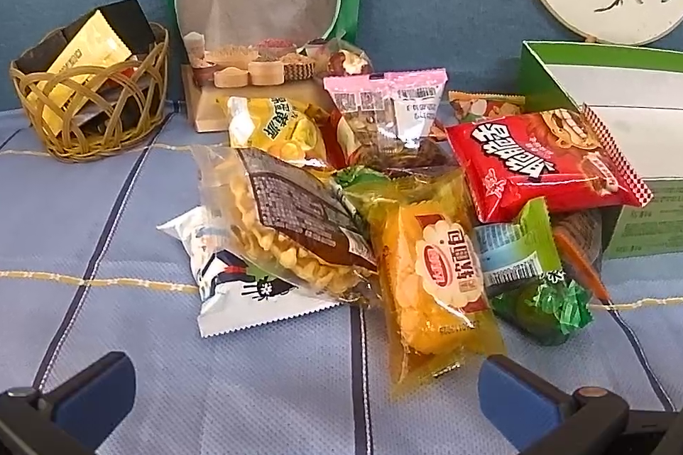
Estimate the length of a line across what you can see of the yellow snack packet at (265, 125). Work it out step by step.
Physical span ≈ 6.9 cm
Endpoints: (228, 117), (324, 140)
Span in the image = sqrt((324 - 228)^2 + (140 - 117)^2) = 99 px
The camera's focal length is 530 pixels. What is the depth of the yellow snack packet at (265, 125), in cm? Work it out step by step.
Distance from the camera = focal length * physical span / span in the image = 530 * 6.9 / 99 = 36.9 cm
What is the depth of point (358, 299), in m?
0.279
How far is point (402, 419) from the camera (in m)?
0.231
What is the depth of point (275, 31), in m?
0.398
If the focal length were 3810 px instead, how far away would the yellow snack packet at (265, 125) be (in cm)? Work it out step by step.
Distance from the camera = focal length * physical span / span in the image = 3810 * 6.9 / 99 = 265.5 cm
